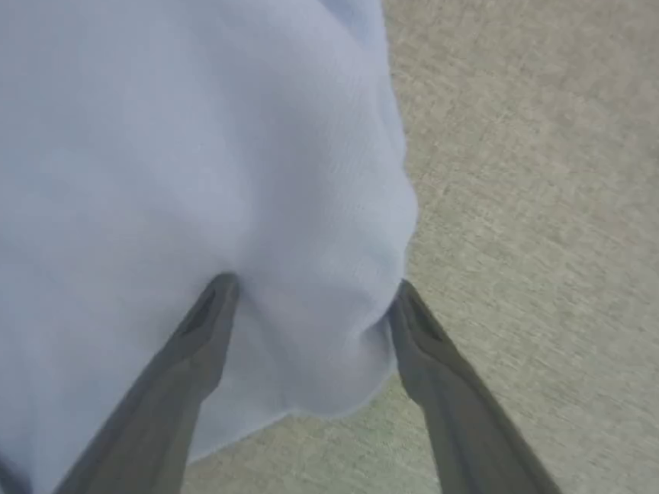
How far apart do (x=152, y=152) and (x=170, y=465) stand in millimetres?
69

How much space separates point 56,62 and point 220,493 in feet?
0.42

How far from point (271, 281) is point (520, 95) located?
0.09m

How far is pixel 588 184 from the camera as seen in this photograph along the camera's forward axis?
0.380 ft

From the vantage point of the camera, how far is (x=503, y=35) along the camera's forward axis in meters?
0.11

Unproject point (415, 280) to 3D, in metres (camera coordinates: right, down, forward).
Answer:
(0.024, 0.010, 0.109)

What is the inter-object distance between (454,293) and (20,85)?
125 mm

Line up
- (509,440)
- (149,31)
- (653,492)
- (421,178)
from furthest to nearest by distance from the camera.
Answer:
(653,492), (421,178), (149,31), (509,440)

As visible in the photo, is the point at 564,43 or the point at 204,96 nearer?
the point at 204,96

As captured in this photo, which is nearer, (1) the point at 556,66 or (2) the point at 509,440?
(2) the point at 509,440

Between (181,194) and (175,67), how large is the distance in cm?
3.0

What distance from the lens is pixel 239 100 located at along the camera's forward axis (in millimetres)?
87

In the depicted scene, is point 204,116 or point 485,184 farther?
point 485,184

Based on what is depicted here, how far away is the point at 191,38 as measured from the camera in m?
0.08

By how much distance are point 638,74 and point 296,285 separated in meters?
0.12

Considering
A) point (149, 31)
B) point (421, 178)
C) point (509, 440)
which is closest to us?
point (509, 440)

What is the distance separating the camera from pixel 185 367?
71 mm

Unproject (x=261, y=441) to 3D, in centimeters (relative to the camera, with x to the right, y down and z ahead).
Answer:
(-2.0, 5.8, 10.9)

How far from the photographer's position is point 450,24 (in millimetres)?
105

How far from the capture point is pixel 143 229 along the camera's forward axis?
3.61 inches

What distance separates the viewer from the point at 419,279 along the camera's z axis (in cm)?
10.9

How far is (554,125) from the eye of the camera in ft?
0.37

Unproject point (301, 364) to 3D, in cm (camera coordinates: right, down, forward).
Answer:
(-0.8, 3.2, 10.2)
